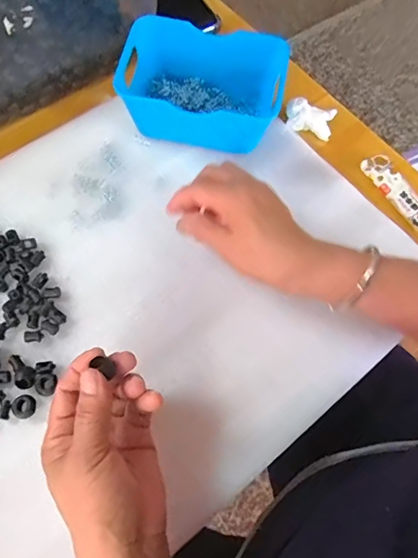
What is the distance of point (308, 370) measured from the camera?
382 mm

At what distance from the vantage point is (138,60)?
0.44m

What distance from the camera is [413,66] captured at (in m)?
1.24

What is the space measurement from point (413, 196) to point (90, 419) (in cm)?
36.6

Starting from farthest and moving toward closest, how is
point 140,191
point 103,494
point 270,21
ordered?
point 270,21 > point 140,191 > point 103,494

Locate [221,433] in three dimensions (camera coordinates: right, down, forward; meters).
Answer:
(0.011, 0.129, 0.374)

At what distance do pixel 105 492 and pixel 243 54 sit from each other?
39.6cm

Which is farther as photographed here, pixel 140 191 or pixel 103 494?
pixel 140 191

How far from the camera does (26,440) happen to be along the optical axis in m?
0.35

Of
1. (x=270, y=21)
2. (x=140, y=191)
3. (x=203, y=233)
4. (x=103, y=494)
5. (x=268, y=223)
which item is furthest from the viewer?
(x=270, y=21)

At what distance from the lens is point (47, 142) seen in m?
0.45

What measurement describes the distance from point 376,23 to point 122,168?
3.858ft

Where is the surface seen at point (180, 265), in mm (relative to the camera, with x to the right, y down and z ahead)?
(-26, -12, 404)

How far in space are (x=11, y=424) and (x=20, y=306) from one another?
0.10 m

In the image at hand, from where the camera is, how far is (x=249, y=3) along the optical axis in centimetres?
153.3

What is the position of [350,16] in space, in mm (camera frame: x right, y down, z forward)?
(397, -737, 1255)

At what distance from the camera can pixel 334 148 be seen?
0.48 meters

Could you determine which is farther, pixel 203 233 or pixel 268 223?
pixel 203 233

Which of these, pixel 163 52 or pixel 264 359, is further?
pixel 163 52

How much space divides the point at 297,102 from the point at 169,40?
0.14 metres

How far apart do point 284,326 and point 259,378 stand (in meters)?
0.05

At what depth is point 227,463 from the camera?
0.36 meters

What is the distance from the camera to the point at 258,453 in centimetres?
36.9
